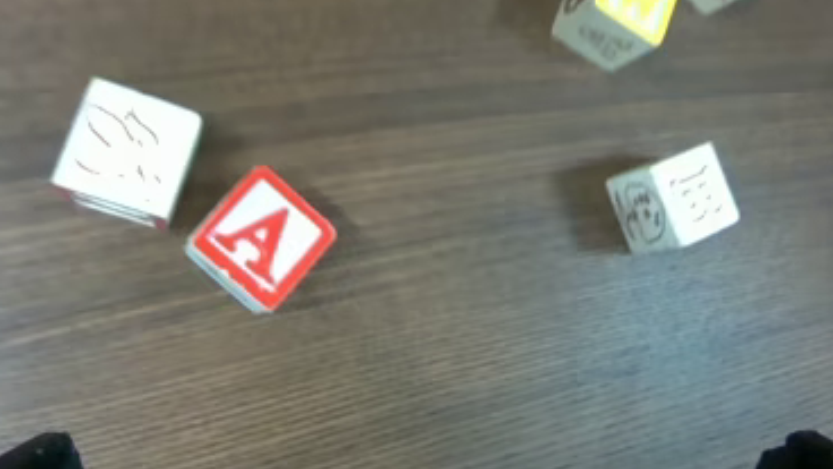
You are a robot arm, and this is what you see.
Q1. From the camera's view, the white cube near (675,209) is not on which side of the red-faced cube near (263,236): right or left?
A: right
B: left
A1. B

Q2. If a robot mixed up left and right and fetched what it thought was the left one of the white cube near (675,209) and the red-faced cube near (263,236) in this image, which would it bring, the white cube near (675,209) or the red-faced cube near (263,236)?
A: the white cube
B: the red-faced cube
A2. A

